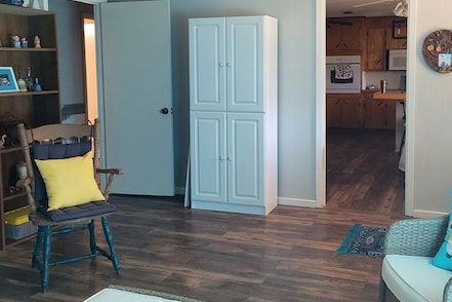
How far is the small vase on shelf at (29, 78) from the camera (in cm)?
436.5
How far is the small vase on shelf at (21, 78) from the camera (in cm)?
417.2
